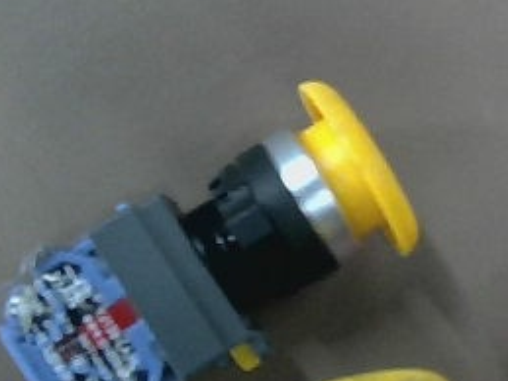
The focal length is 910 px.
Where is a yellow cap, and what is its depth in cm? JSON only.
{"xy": [354, 167], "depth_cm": 16.3}
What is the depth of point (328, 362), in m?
0.196
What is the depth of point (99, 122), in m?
0.192
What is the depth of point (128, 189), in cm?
19.2
